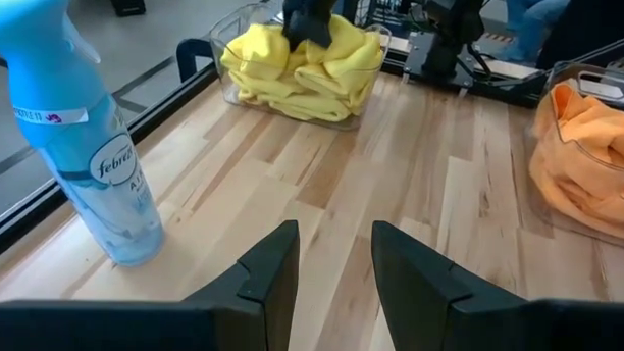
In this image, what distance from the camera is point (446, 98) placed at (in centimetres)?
60.4

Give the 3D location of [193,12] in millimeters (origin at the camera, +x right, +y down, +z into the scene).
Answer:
(-1089, -1490, 3018)

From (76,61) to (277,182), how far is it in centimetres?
25.4

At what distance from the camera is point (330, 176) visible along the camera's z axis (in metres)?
0.44

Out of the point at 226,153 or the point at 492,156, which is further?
the point at 492,156

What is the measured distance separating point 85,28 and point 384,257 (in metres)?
3.37

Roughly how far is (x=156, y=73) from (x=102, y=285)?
223.2 cm

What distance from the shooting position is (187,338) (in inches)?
1.39

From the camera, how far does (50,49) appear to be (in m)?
0.19

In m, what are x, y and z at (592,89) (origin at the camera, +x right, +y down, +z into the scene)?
(0.426, -0.131, 0.501)

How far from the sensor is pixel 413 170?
45.8 cm

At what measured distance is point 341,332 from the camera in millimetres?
295

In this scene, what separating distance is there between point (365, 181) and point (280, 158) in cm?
11.8

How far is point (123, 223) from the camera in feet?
0.92

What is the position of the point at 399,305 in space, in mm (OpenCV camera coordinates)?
(21, 32, 81)

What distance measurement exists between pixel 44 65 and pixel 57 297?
22.0cm

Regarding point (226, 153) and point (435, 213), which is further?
point (226, 153)

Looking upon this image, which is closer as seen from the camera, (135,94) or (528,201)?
(528,201)

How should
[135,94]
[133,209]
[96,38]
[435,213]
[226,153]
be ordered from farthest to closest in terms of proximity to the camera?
[96,38] > [135,94] > [226,153] > [435,213] > [133,209]

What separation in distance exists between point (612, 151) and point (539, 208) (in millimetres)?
99

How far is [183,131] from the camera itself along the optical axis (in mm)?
478

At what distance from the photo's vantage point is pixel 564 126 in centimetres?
41.2

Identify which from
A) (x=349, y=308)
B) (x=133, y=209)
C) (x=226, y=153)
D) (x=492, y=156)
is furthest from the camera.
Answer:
(x=492, y=156)
